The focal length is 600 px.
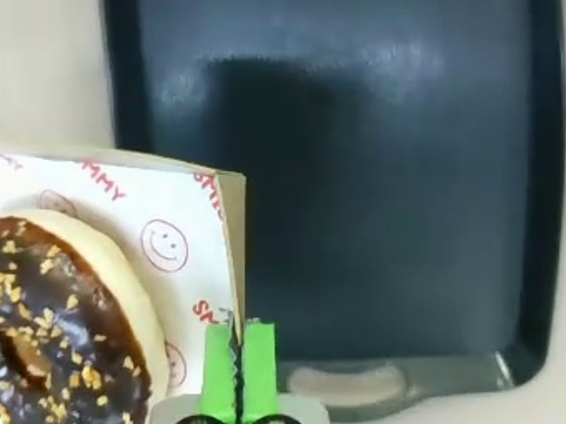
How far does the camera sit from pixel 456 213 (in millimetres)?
393

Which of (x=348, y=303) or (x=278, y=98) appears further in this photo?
(x=348, y=303)

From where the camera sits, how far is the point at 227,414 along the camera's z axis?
11.6 cm

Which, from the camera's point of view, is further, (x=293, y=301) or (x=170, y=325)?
(x=293, y=301)

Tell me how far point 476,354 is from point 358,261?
11.7cm

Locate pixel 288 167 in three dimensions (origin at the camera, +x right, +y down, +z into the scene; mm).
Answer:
(4, -29, 392)

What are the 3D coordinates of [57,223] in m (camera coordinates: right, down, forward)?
(-0.063, 0.003, 0.162)

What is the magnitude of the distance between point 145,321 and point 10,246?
45 mm

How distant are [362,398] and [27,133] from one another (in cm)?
31.0

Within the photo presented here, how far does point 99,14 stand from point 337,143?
0.593 ft

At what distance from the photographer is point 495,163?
0.382 meters

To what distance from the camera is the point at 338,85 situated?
0.375m

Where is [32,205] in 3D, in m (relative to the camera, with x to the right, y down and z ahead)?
(-0.076, -0.002, 0.172)

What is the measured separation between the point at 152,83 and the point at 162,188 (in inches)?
9.45

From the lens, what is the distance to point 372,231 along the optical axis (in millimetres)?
400

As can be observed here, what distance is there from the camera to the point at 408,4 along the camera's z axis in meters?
0.358

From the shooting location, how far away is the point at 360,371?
1.412 feet

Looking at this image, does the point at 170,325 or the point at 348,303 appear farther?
the point at 348,303

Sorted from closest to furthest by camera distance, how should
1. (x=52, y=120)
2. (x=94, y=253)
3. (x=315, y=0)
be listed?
(x=94, y=253) → (x=315, y=0) → (x=52, y=120)

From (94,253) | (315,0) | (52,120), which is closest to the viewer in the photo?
(94,253)

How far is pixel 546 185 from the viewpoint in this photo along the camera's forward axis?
37.1 cm

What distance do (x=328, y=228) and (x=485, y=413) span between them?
20.0 centimetres

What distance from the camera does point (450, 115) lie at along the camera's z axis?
0.376m
